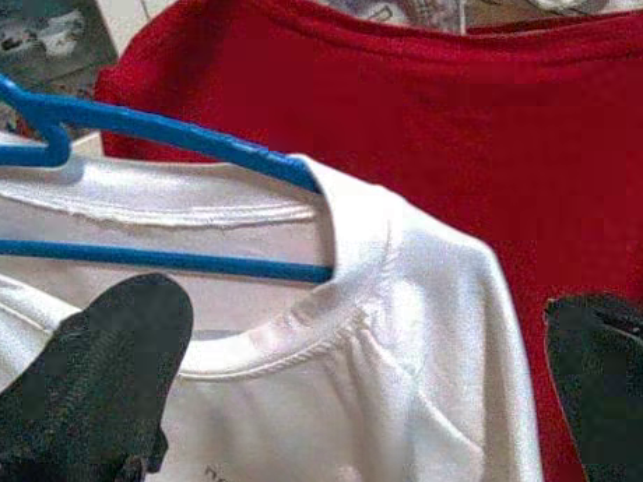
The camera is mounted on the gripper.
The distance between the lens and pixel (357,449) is 10 inches.
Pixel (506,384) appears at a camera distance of 9 inches.
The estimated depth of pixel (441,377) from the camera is 9 inches.
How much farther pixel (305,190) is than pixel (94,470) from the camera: 5 inches.
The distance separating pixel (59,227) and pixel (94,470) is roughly 7 inches.
